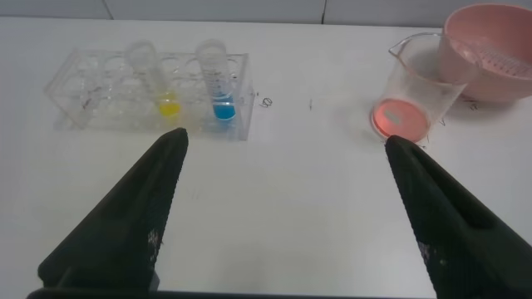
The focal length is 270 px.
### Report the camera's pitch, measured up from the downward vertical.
33 degrees.

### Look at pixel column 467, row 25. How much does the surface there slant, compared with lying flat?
68 degrees.

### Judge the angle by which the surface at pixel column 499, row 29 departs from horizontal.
67 degrees.

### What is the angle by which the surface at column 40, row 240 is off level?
0 degrees.

